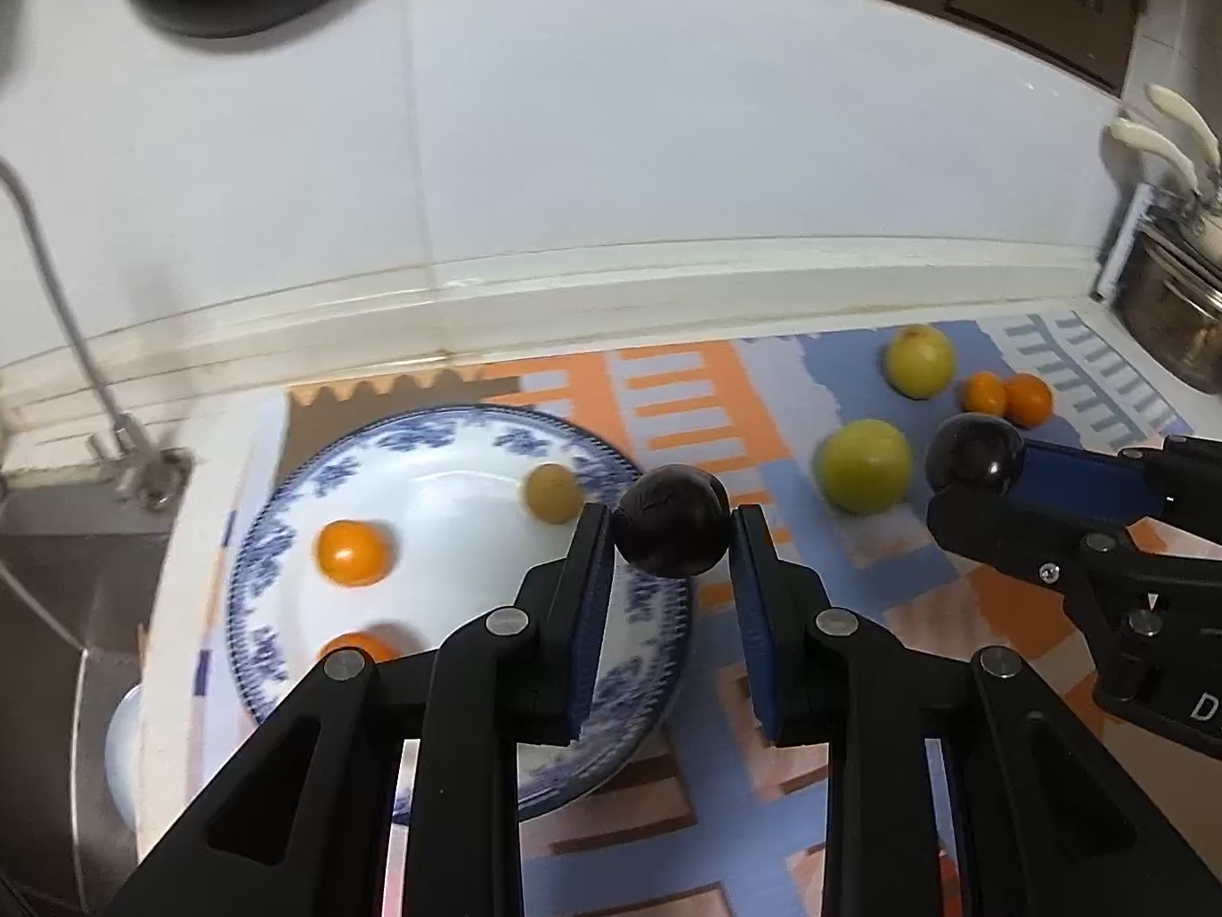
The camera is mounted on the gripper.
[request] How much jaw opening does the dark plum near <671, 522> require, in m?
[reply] A gripper closing on the dark plum near <671, 522> needs an opening of about 0.026 metres.
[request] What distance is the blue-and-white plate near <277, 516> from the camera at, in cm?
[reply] The camera is separated from the blue-and-white plate near <277, 516> by 22.0 centimetres.
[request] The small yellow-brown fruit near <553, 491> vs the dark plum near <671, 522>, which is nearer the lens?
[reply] The nearer to the camera, of the small yellow-brown fruit near <553, 491> and the dark plum near <671, 522>, is the dark plum.
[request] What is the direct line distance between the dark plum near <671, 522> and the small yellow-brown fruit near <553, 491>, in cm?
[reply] Measured in 3D, the distance from the dark plum near <671, 522> to the small yellow-brown fruit near <553, 491> is 14.6 centimetres.
